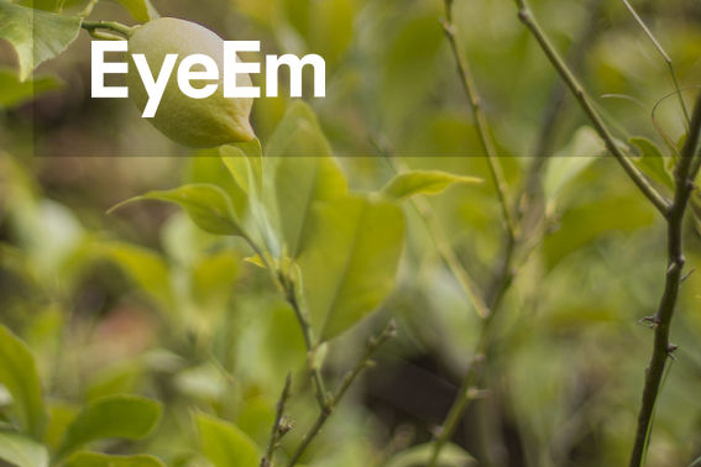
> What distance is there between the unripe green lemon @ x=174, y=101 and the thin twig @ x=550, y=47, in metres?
I get 0.172 metres.
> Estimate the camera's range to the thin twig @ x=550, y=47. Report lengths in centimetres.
Roughly 54.4 centimetres from the viewpoint.
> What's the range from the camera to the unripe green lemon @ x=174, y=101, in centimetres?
Approximately 49.0 centimetres.
